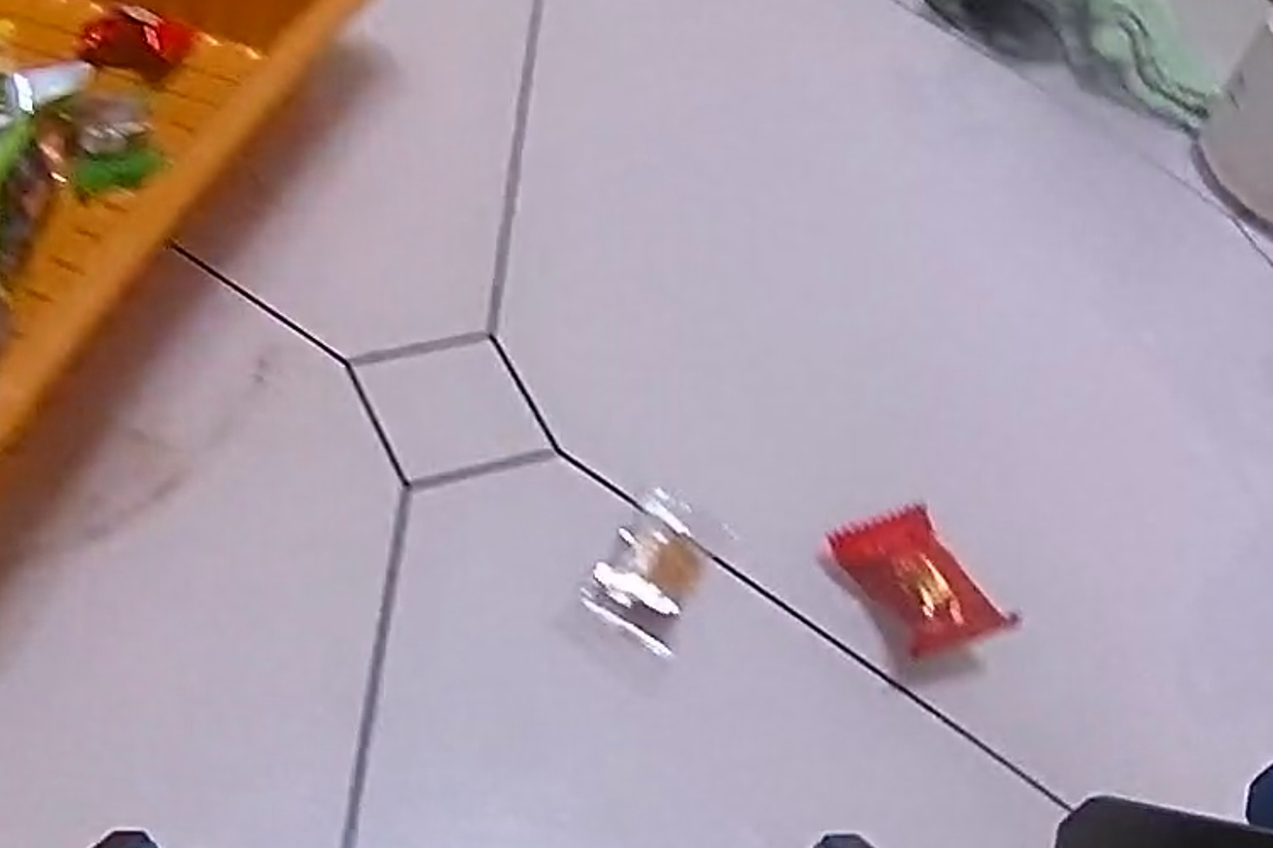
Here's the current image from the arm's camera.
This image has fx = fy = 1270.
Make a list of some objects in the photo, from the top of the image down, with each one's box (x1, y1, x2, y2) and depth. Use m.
red candy packet: [78, 5, 199, 78]; 0.391 m
clear candy wrapper: [76, 83, 153, 158]; 0.362 m
clear candy wrapper: [580, 491, 707, 656]; 0.321 m
red candy packet: [828, 505, 1018, 658]; 0.330 m

